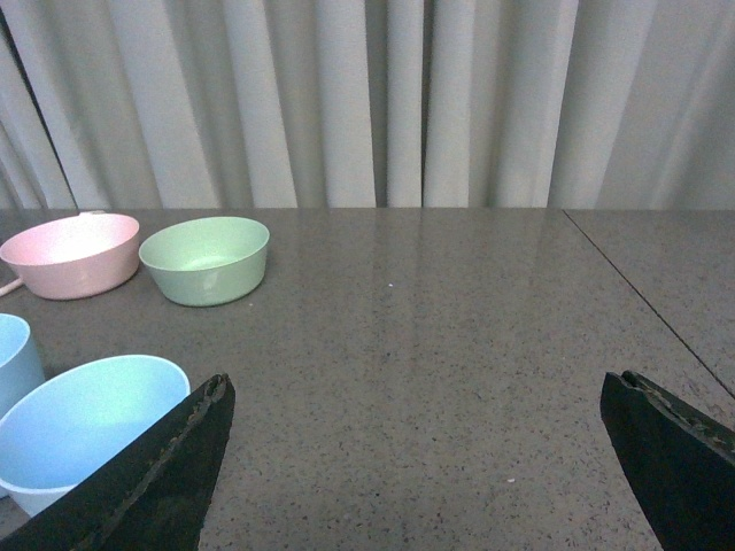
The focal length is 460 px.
How far away does the lined cup near x=86, y=425 sit from the point where this was shot?
A) 22.9 cm
B) 12.3 cm
Answer: A
How far away does pixel x=151, y=328 sit from the point where this was shot?
A) 185.6 cm
B) 37.9 cm
C) 64.4 cm
D) 109.3 cm
Answer: B
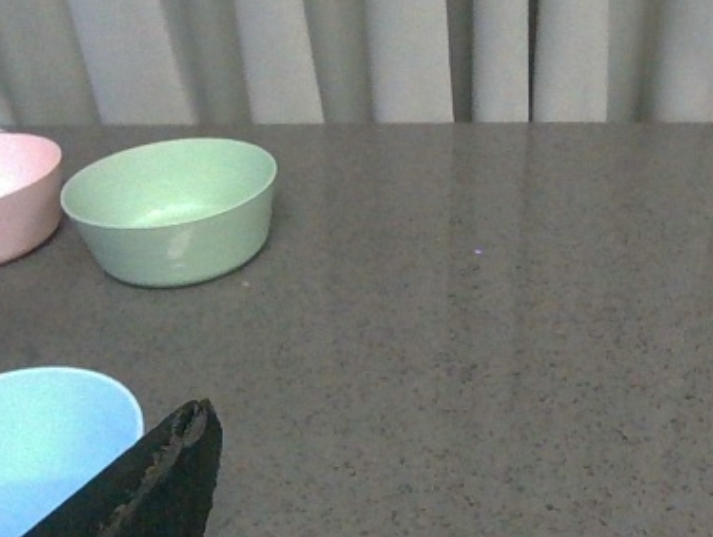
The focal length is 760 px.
How far away does pixel x=331, y=174 sit from the point where this was shot?
A) 30.1 cm
B) 54.0 cm
Answer: B
How far away does pixel x=59, y=431 sit from the point where this was shot?
A) 24.7 cm
B) 15.4 cm
C) 9.6 cm
Answer: A
